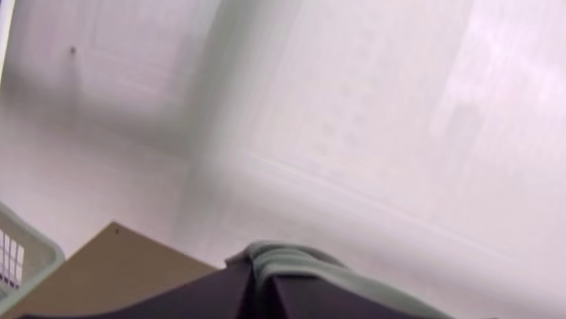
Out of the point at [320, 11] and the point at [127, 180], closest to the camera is the point at [320, 11].
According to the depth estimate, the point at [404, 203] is 62.1 centimeters from the camera.
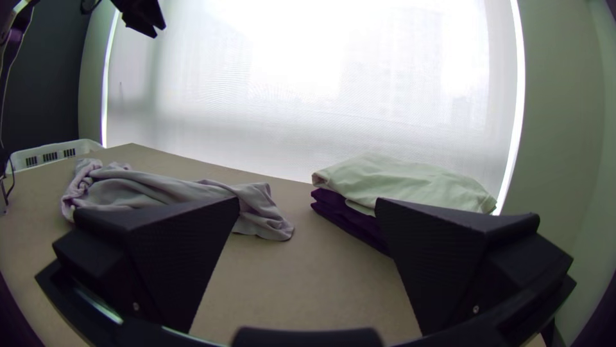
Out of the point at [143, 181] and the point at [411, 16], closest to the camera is the point at [143, 181].
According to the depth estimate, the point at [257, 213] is 33.4 centimeters from the camera.
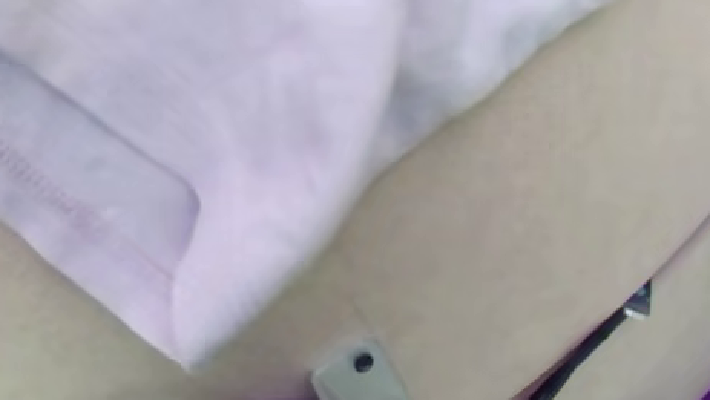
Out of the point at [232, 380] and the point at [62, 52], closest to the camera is the point at [62, 52].
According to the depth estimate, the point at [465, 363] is 22.0 centimeters from the camera.
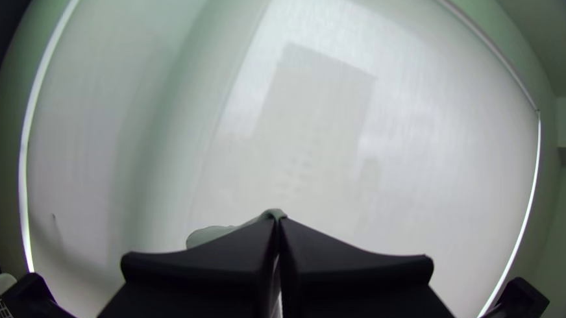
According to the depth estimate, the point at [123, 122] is 36.6 centimeters from the camera.
